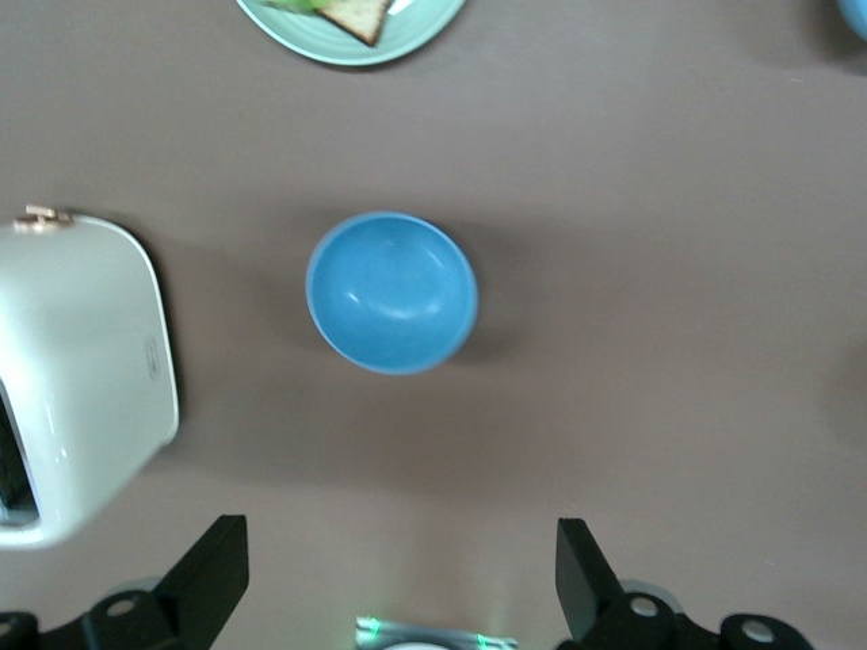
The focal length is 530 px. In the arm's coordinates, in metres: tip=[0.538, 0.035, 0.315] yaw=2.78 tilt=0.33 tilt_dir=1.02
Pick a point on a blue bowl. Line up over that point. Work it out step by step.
Blue bowl: pixel (393, 294)
Going straight down, the gripper lands at: (446, 261)
Offset right in the image ≈ -0.046 m
Offset up in the image ≈ -0.033 m
Image right, in the arm's axes = (cos(yaw), sin(yaw)) = (cos(2.78), sin(2.78)) = (-0.935, 0.354)
Image up, in the arm's axes = (-sin(yaw), cos(yaw)) = (-0.354, -0.935)
Move = offset right × image right + offset up × image up = -0.046 × (-0.935, 0.354) + (-0.033) × (-0.354, -0.935) = (0.055, 0.015) m
Goal = tip + move = (0.538, 0.035) + (0.055, 0.015) = (0.593, 0.050) m
Distance to move = √(0.055² + 0.015²) = 0.057 m
Lined up already (within 0.02 m)? 0.057 ≥ 0.02, so no
